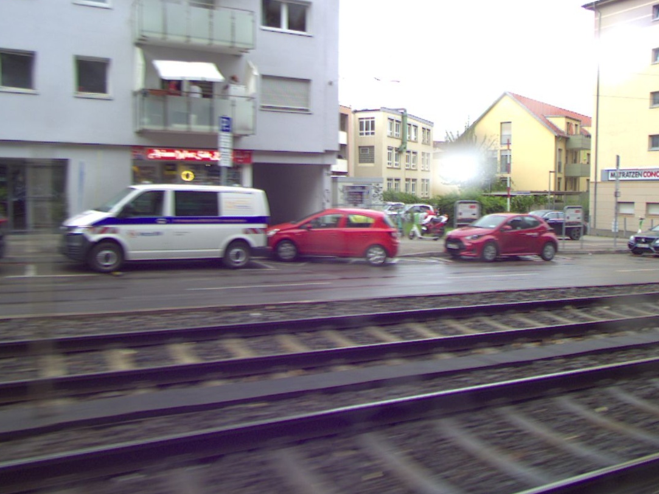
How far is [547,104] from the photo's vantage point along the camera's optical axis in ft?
220

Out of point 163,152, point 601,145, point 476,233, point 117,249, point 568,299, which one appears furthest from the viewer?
point 601,145

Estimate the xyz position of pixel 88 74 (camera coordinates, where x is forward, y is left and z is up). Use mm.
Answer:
(18923, 7603, 5245)

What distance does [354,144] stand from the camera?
64.6 m

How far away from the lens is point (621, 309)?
10076 mm

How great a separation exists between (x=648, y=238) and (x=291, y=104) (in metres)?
14.5

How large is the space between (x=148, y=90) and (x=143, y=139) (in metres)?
2.00

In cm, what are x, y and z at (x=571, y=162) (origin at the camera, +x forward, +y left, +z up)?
(5902, -2420, 814)

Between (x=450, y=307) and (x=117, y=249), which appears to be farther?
(x=117, y=249)

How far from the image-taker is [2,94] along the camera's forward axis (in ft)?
58.0

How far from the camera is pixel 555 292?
10986mm

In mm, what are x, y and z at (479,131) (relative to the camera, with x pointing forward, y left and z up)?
(62261, -15792, 11771)

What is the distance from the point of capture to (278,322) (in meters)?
7.58

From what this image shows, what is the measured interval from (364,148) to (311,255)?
49.4 m

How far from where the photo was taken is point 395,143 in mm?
66648

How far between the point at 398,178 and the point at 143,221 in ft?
184

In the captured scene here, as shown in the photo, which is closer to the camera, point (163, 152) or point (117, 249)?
point (117, 249)

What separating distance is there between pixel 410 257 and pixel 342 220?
318cm

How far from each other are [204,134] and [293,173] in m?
5.71

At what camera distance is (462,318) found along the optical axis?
8.85 metres

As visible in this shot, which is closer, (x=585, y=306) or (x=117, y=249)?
(x=585, y=306)

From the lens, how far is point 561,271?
15074 mm

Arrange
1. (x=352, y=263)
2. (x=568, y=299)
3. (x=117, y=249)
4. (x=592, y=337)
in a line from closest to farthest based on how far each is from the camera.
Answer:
(x=592, y=337)
(x=568, y=299)
(x=117, y=249)
(x=352, y=263)
